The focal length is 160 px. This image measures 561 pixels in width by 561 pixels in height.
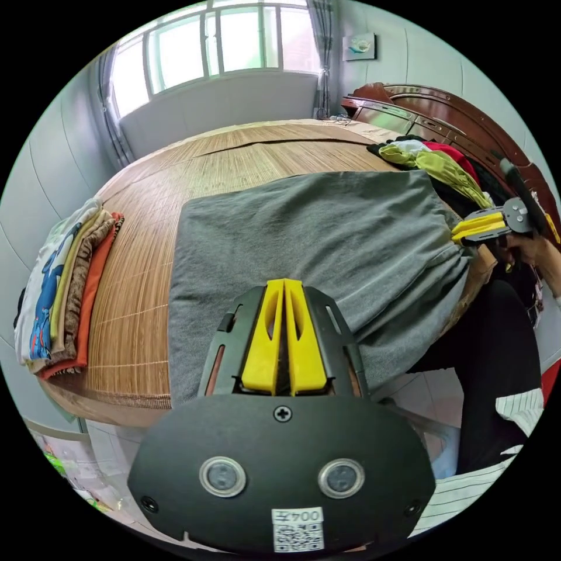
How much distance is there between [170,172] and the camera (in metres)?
0.50

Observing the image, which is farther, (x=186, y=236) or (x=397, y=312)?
(x=186, y=236)

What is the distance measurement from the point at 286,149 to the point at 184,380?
760 mm

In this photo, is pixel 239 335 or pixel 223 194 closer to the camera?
pixel 239 335

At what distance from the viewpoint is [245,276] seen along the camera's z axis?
0.630 feet

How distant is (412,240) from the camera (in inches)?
8.71

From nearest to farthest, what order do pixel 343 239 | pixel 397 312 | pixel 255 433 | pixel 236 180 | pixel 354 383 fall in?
pixel 255 433 < pixel 354 383 < pixel 397 312 < pixel 343 239 < pixel 236 180

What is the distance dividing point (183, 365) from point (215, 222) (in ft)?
0.69

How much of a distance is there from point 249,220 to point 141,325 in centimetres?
22.5

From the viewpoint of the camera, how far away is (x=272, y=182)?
289 mm

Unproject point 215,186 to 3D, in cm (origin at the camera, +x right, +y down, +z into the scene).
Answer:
(-17.7, -26.5, 37.3)

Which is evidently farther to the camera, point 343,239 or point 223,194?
point 223,194

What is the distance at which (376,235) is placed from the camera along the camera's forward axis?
228 millimetres

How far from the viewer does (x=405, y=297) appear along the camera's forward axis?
0.16 metres

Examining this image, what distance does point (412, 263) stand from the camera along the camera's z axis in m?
0.19

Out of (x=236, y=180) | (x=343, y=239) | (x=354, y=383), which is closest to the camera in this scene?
(x=354, y=383)

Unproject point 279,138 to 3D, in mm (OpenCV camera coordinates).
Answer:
(-10, -725, 623)

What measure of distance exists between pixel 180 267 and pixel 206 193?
10.52 inches

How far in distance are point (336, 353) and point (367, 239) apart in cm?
21.0

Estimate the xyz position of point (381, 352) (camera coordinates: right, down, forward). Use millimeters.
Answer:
(100, 67, 139)

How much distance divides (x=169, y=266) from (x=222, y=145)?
817 millimetres

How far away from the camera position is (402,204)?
266mm

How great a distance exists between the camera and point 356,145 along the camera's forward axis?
62.3 cm
